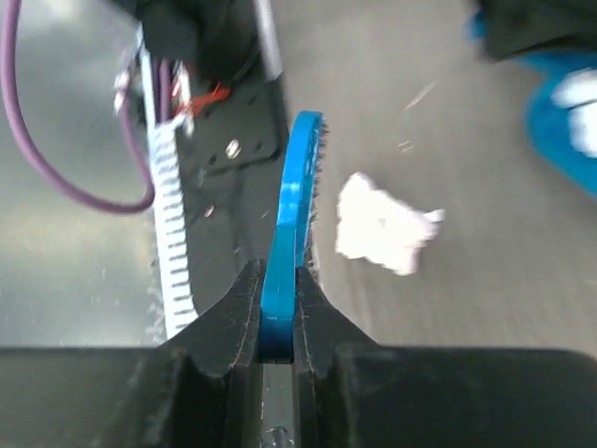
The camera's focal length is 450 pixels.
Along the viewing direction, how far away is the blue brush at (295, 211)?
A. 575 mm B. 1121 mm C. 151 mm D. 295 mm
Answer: C
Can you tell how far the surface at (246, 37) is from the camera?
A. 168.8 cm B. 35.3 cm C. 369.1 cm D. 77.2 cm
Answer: B
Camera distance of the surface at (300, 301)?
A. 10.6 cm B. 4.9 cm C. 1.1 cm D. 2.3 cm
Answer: A
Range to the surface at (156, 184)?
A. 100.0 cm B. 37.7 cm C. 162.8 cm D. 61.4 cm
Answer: B
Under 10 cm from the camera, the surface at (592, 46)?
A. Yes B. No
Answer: B
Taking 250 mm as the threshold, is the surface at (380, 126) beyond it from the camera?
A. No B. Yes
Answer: B
